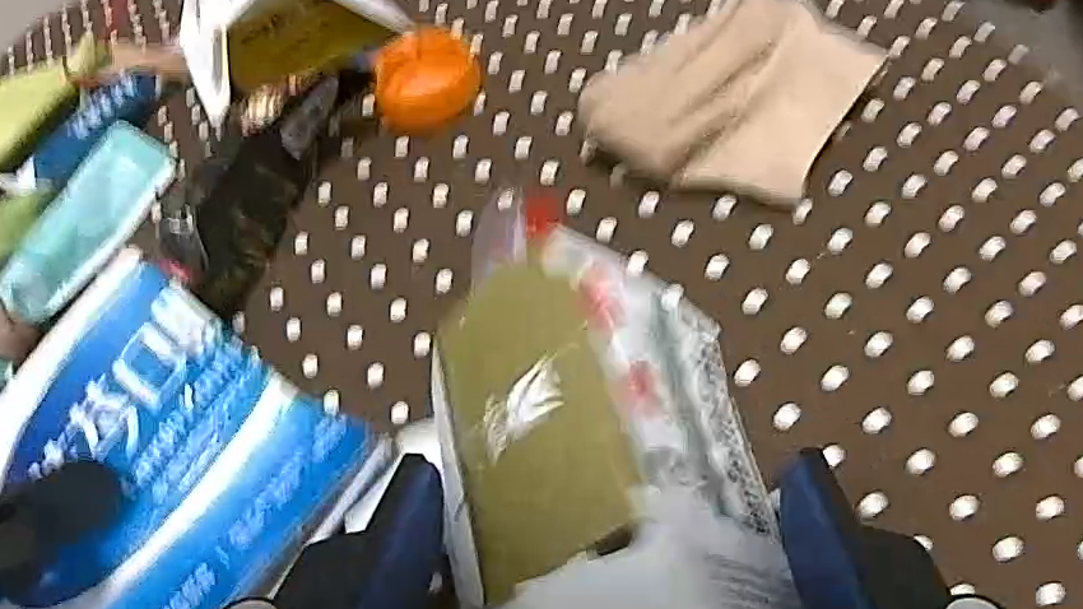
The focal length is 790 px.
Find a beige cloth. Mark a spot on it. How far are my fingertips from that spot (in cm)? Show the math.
Where the fingertips would meet: at (619, 487), depth ≈ 12.9 cm
Beige cloth: at (738, 102), depth ≈ 16.8 cm
Ahead = object depth - fingertip depth = 16.8 - 12.9 = 3.9 cm
Right of the fingertips ≈ 2.6 cm
Down from the fingertips ≈ -7.3 cm
Straight-line distance = √(ahead² + right² + down²) = √(3.9² + 2.6² + (-7.3)²) = 8.7 cm
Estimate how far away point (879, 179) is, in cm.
16.9
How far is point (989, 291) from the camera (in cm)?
14.9
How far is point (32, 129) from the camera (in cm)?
21.1
